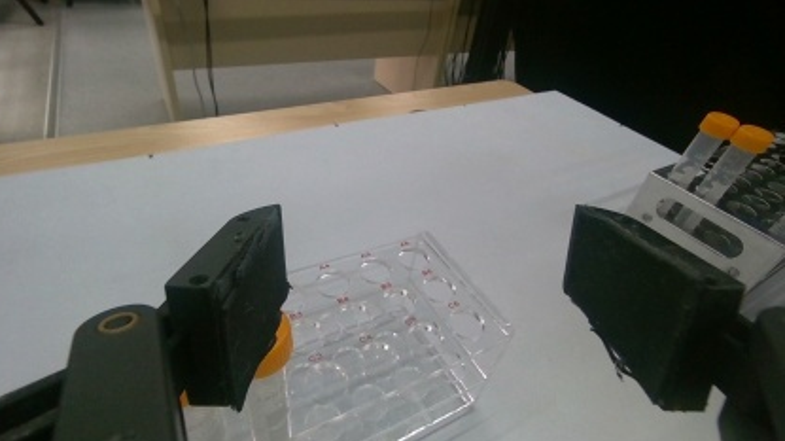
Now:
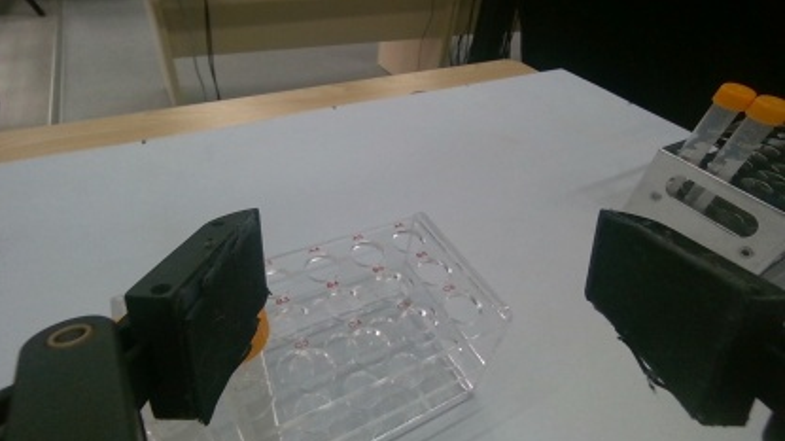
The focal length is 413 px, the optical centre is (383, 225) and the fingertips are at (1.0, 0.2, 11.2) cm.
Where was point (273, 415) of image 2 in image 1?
[287, 427]
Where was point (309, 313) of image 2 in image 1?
[320, 327]
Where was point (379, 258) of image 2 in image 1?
[386, 275]
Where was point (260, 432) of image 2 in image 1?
out of view
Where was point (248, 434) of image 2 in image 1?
out of view
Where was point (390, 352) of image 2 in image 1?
[397, 366]
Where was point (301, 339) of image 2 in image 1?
[314, 352]
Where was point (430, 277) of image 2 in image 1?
[435, 294]
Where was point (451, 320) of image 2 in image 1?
[455, 336]
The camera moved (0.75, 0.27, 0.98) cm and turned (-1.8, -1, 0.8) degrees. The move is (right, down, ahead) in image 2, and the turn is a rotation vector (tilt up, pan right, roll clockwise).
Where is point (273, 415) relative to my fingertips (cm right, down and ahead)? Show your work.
Same point in image 1: (287, 427)
Lens distortion: small
Corrected for the turn = (287, 427) rotated by (1.8, 1, -0.8) degrees = (299, 412)
Parallax in x = 299 - 273 = 26 px
Pixels from centre = 299 - 383 = -84 px
Depth = (focal length × move right - pixels from centre × move ahead) / parallax = (413 × 0.75 - (-84) × 0.98) / 26 = (309.75 - (-82.32)) / 26 = 392.07 / 26 = 15.1 cm
Right of the camera = (x - centre x) × depth / focal length = (273 - 383) × 15.1 / 413 = -4.0 cm
Down from the camera = (y - centre y) × depth / focal length = (415 - 225) × 15.1 / 413 = 6.9 cm
From the fingertips = (right, down, depth) - fingertips = (-4.0, 6.9, 15.1) - (1.0, 0.2, 11.2) = (-5.0, 6.7, 3.9) cm
If I closed now, would that point be between the fingertips? no
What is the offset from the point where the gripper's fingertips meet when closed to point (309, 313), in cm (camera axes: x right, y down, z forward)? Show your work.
Same point in image 1: (320, 327)
Lens distortion: small
Corrected for the turn = (320, 327) rotated by (1.8, 1, -0.8) degrees = (329, 314)
Parallax in x = 329 - 309 = 20 px
Pixels from centre = 329 - 383 = -54 px
Depth = (focal length × move right - pixels from centre × move ahead) / parallax = (413 × 0.75 - (-54) × 0.98) / 20 = (309.75 - (-52.92)) / 20 = 362.67 / 20 = 18.1 cm
Right of the camera = (x - centre x) × depth / focal length = (309 - 383) × 18.1 / 413 = -3.2 cm
Down from the camera = (y - centre y) × depth / focal length = (313 - 225) × 18.1 / 413 = 3.9 cm
From the fingertips = (right, down, depth) - fingertips = (-3.2, 3.9, 18.1) - (1.0, 0.2, 11.2) = (-4.2, 3.7, 6.9) cm
If I closed now, would that point be between the fingertips? no
